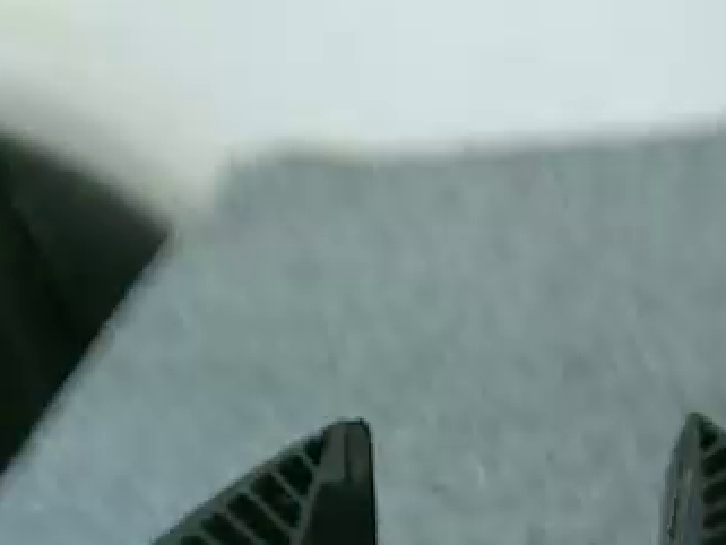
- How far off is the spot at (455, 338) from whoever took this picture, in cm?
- About 55.1 cm.
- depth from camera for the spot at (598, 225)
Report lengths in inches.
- About 22.6 in.
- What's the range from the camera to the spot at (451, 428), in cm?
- About 50.3 cm.
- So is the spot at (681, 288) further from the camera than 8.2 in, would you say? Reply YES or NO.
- YES.
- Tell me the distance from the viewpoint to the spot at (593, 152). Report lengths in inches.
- About 24.7 in.
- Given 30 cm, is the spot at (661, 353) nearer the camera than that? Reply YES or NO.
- NO.
